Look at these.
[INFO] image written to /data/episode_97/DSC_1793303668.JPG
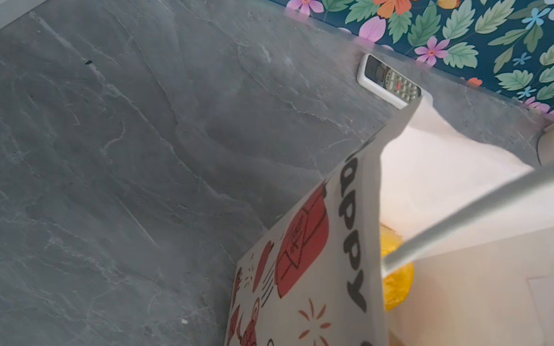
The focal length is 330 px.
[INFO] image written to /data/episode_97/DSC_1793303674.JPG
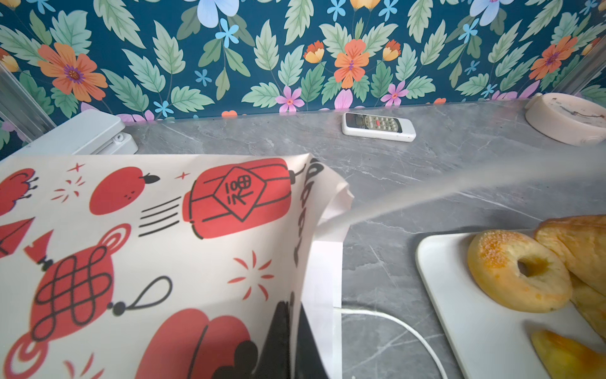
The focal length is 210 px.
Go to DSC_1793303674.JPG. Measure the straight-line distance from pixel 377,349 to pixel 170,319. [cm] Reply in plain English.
The distance is about 18.8 centimeters.
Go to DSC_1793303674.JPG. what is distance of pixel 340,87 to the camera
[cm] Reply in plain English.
Depth: 45.1 centimeters.
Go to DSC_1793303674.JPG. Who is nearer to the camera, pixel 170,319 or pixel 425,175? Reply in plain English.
pixel 170,319
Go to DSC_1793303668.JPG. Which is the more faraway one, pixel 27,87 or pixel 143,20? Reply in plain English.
Pixel 143,20 is further away.
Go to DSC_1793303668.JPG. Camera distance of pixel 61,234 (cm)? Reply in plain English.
Somewhere near 29.7 centimeters.
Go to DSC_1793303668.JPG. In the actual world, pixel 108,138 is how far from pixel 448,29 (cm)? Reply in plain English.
It comes to 53.1 centimeters.
